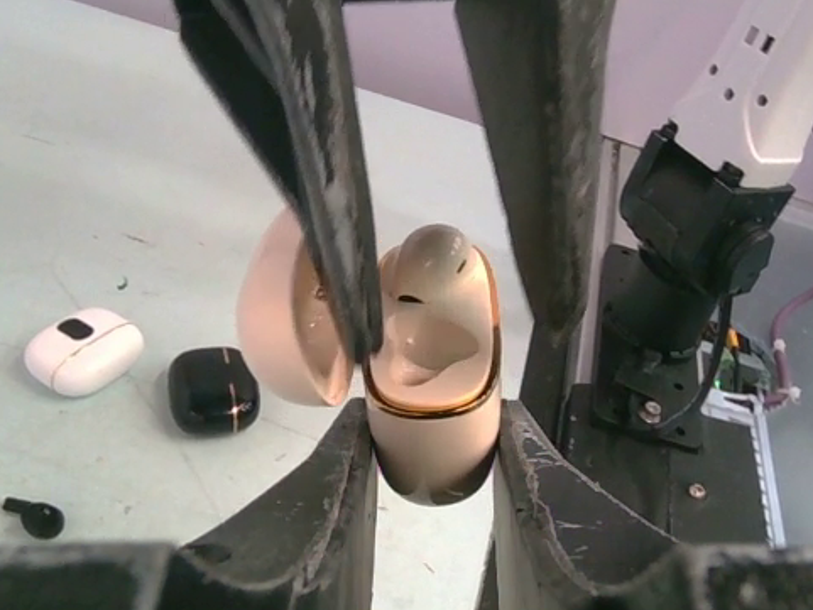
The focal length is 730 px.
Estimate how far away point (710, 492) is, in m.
0.415
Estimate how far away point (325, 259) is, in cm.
9.6
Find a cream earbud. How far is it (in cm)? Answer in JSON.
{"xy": [435, 272], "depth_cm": 12.5}
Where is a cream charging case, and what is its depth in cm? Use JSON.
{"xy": [440, 448], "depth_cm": 11.2}
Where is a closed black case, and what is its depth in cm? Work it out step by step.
Location: (213, 391)
Endpoints: (168, 392), (259, 392)
Apparent size = 259 − 168 = 91 px
Physical size ≈ 4.6 cm
Distance = focal length × physical size ÷ apparent size = 730 × 4.6 ÷ 91 = 36.9 cm
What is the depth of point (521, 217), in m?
0.110
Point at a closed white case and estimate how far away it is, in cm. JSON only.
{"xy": [78, 350], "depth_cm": 36.6}
